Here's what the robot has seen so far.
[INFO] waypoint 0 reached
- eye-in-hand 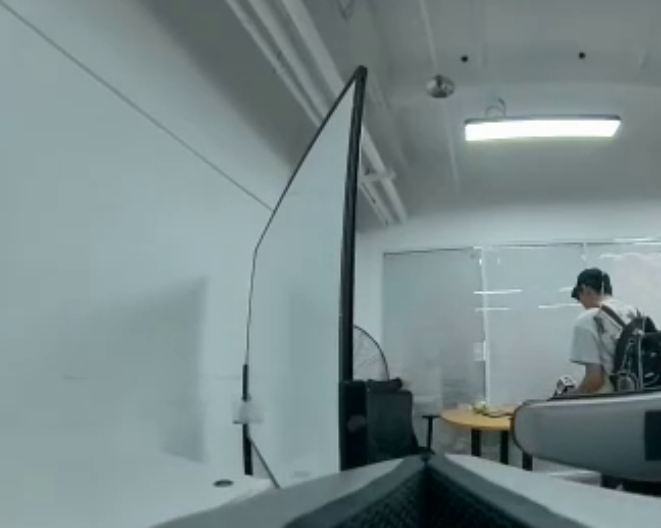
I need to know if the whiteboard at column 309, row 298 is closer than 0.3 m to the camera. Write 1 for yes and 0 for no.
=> 0
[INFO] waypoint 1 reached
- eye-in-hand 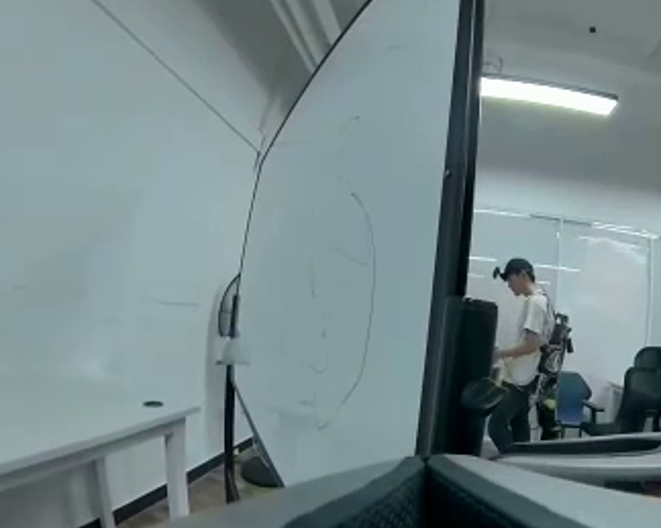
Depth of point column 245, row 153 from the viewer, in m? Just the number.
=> 2.15
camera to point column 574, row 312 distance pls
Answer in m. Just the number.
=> 2.46
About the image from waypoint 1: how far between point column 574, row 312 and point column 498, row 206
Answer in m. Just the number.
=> 1.40
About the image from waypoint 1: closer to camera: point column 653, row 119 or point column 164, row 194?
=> point column 164, row 194
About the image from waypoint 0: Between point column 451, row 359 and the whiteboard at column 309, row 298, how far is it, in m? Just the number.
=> 2.73
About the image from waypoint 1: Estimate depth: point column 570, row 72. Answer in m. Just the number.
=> 2.12
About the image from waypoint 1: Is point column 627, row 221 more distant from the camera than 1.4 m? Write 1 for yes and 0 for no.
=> 1
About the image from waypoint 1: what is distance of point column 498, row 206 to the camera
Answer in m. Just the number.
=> 2.92
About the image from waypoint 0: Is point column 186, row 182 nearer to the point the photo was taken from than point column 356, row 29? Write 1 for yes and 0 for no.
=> 1
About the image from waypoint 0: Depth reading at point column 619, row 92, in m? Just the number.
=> 1.93
